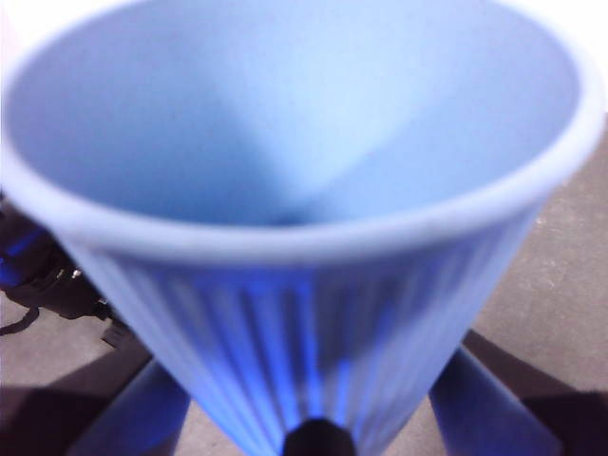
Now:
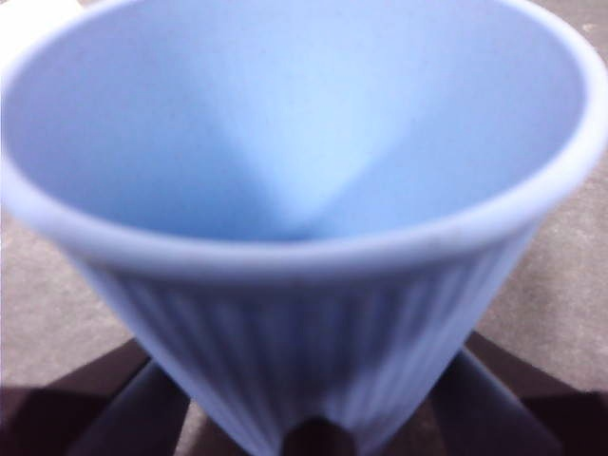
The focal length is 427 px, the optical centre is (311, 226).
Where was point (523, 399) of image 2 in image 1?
on the gripper
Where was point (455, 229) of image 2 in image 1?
moved
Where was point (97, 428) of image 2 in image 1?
on the gripper
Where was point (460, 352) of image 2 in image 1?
on the gripper
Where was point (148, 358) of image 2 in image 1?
on the gripper
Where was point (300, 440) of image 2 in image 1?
on the gripper
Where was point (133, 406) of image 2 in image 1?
on the gripper
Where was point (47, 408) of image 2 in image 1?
on the gripper
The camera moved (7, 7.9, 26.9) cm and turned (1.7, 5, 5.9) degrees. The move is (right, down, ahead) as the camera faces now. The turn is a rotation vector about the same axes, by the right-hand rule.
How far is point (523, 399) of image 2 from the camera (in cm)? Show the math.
Match in image 1: it moves with the camera, so can't triangulate
Depth ≈ 7.9 cm
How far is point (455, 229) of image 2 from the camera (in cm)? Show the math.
Match in image 1: it moved, so can't triangulate
Depth ≈ 4.5 cm
